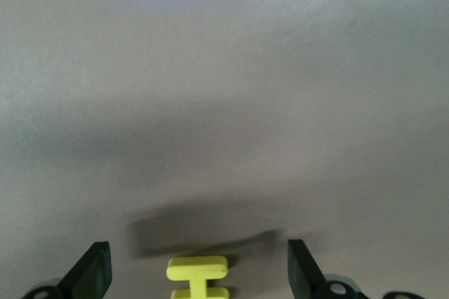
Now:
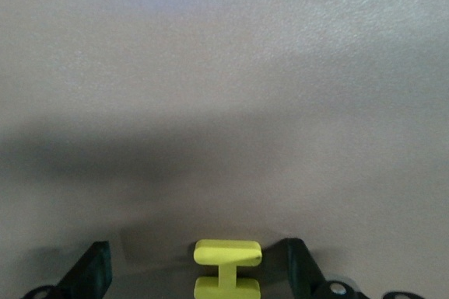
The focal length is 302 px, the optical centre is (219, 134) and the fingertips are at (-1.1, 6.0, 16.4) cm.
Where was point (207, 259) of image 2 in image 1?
[178, 275]
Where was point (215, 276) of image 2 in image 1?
[187, 289]
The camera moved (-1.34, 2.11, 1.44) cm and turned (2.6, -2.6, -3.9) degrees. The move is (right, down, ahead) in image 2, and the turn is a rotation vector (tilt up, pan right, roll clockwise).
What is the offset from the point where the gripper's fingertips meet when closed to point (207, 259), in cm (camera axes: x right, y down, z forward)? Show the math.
Same point in image 1: (178, 275)
Lens distortion: small
With the camera's turn undone = (178, 275) rotated by (-2.6, 2.6, 3.9) degrees = (181, 288)
Parallax in y = 288 − 259 = 29 px
Pixels from centre = 288 − 134 = 154 px
Depth = (focal length × move down − pixels from centre × move ahead) ÷ parallax = (302 × 2.11 − 154 × 1.44) ÷ 29 = (637.22 − 221.76) ÷ 29 = 415.46 ÷ 29 = 14.3 cm
Right of the camera = (x − centre x) × depth ÷ focal length = (207 − 219) × 14.3 ÷ 302 = -0.6 cm
Down from the camera = (y − centre y) × depth ÷ focal length = (259 − 134) × 14.3 ÷ 302 = 5.9 cm
Offset = (right, down, depth) − fingertips = (-0.6, 5.9, 14.3) − (-1.1, 6.0, 16.4) = (0.5, -0.1, -2.1) cm
If I closed now, would that point be between the fingertips? yes
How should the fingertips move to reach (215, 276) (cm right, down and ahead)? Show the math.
Same point in image 1: (187, 289)
Lens distortion: small
With the camera's turn undone = (187, 289) rotated by (-2.6, 2.6, 3.9) degrees = (189, 304)
Parallax in y = 304 − 276 = 28 px
Pixels from centre = 304 − 134 = 170 px
Depth = (focal length × move down − pixels from centre × move ahead) ÷ parallax = (302 × 2.11 − 170 × 1.44) ÷ 28 = (637.22 − 244.8) ÷ 28 = 392.42 ÷ 28 = 14.0 cm
Right of the camera = (x − centre x) × depth ÷ focal length = (215 − 219) × 14.0 ÷ 302 = -0.2 cm
Down from the camera = (y − centre y) × depth ÷ focal length = (276 − 134) × 14.0 ÷ 302 = 6.6 cm
Offset = (right, down, depth) − fingertips = (-0.2, 6.6, 14.0) − (-1.1, 6.0, 16.4) = (0.9, 0.6, -2.4) cm
If I closed now, would that point be between the fingertips? yes
